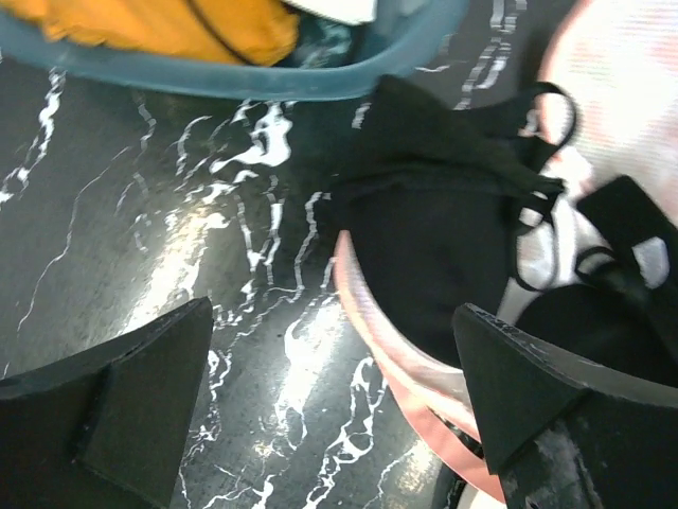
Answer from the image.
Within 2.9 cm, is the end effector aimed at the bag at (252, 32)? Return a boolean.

false

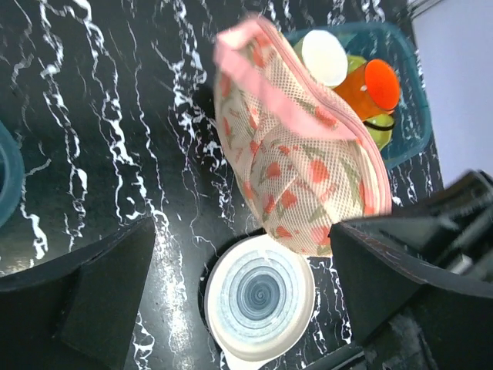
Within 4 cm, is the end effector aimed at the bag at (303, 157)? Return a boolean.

false

